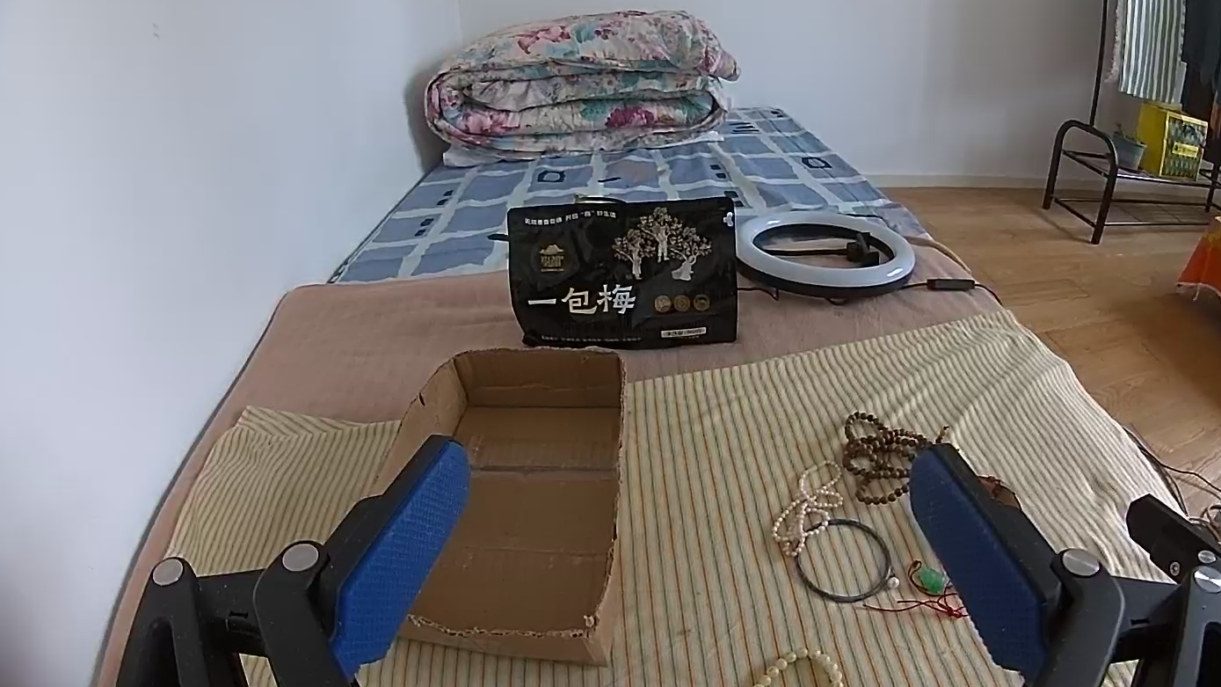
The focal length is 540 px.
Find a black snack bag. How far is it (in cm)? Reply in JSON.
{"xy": [611, 274], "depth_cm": 55.8}
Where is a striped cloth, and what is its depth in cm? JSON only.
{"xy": [679, 651], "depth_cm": 28.8}
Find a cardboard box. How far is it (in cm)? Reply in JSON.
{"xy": [523, 580], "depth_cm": 32.6}
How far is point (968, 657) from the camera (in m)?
0.259
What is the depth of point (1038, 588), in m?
0.059
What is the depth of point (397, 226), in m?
0.952
